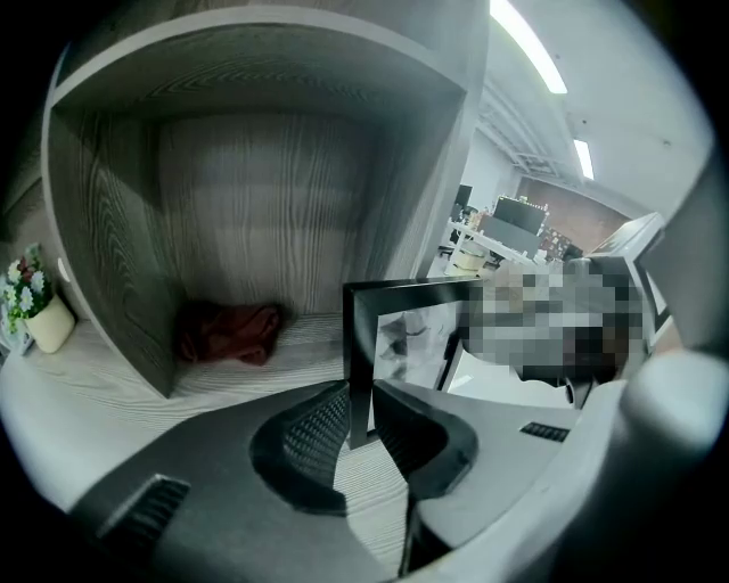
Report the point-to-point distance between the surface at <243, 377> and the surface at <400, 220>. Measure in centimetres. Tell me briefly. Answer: Just about 23.8 cm.
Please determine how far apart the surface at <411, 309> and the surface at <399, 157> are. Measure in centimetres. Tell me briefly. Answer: About 13.6 cm apart.
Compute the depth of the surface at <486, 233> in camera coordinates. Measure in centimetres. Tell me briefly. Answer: Looks like 185.7 cm.
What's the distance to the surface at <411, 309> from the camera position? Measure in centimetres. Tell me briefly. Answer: It's roughly 10.9 cm from the lens.
